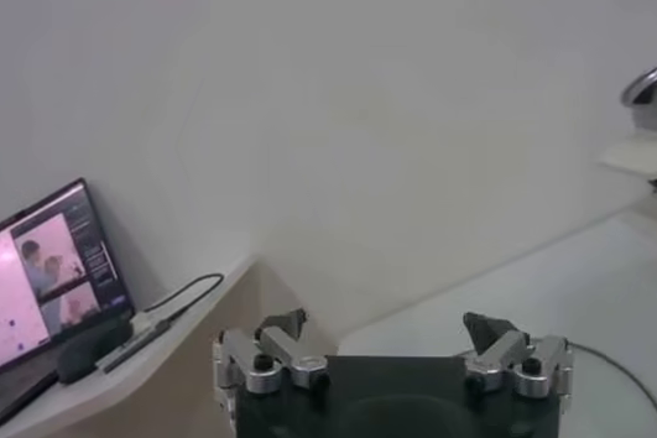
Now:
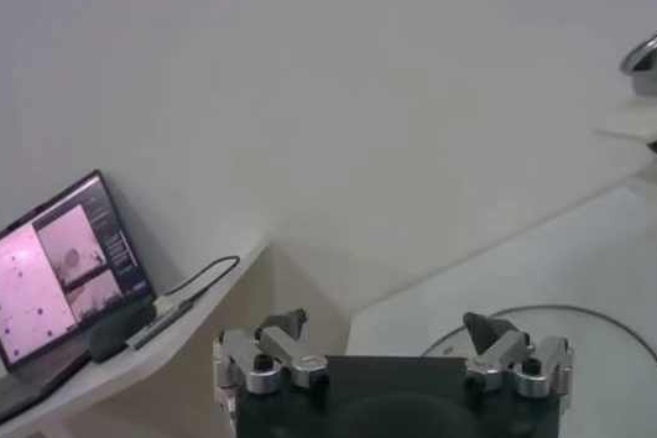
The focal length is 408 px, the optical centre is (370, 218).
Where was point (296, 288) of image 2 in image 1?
[282, 308]
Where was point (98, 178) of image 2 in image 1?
[82, 186]
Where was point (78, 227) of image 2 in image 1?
[58, 236]
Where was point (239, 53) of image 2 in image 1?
[234, 66]
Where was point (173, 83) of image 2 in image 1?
[165, 93]
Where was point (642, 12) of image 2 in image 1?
[640, 44]
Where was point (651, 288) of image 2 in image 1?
[647, 326]
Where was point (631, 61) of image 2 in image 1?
[632, 93]
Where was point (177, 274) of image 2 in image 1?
[159, 288]
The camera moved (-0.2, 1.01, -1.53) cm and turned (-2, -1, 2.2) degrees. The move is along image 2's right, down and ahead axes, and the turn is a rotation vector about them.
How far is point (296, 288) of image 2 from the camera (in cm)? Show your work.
Same point in image 1: (282, 308)
Lens distortion: small
Corrected for the turn = (282, 308) rotated by (2, 1, -2.2) degrees = (293, 296)
Disparity in y = 296 - 288 = 8 px, too small to triangulate
Depth by eye: about 74.6 cm
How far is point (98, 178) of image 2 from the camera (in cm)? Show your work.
Same point in image 1: (82, 186)
Lens distortion: small
Corrected for the turn = (82, 186) rotated by (2, 1, -2.2) degrees = (90, 183)
Disparity in x = 90 - 98 = -8 px, too small to triangulate
Depth by eye: about 70.9 cm
